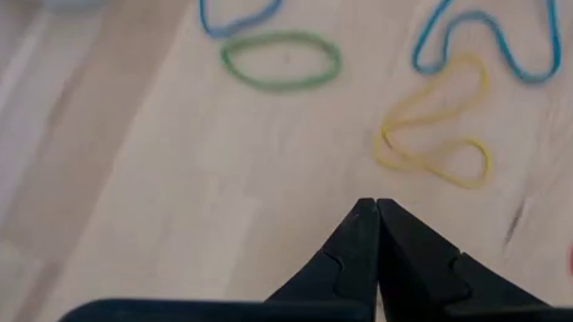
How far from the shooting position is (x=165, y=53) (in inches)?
10.47

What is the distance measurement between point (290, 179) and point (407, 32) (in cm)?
11.8

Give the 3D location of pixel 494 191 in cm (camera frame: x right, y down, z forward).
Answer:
(12.2, 1.8, 22.9)

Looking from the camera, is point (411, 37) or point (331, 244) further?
point (411, 37)

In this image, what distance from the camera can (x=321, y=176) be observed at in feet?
0.796

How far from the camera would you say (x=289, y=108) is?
0.251m

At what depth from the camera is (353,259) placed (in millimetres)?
70

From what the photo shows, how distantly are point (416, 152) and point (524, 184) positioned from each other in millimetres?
66

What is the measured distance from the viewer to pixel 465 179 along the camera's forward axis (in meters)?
0.232

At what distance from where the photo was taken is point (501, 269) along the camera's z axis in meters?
0.222

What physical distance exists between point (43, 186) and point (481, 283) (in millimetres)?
270

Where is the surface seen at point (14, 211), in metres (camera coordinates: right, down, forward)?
(-0.165, 0.031, 0.264)

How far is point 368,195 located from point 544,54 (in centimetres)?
14.1

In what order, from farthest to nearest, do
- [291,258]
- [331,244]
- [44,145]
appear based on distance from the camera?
[44,145] > [291,258] > [331,244]

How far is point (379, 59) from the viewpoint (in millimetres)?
248

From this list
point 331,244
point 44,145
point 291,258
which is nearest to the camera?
point 331,244

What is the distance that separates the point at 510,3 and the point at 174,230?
0.825 feet

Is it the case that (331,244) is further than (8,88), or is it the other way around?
(8,88)

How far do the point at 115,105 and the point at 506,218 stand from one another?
0.248m

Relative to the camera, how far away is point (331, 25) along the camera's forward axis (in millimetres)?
254

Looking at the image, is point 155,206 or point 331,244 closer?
point 331,244

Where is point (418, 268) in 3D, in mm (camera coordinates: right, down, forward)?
(22, 18, 67)

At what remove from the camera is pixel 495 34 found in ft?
0.789
